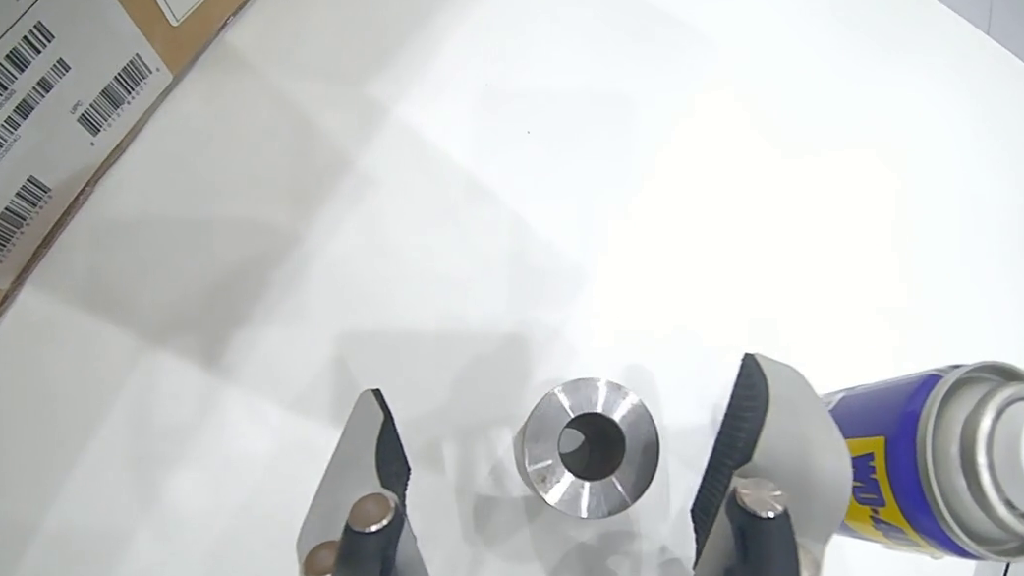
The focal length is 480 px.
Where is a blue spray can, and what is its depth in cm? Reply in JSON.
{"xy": [944, 472], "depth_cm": 9.6}
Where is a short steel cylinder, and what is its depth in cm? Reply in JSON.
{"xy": [586, 448], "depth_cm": 13.5}
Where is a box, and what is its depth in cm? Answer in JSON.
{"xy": [112, 38], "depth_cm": 14.0}
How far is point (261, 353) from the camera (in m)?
0.167
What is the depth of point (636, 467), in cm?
13.0
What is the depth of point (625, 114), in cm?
20.5
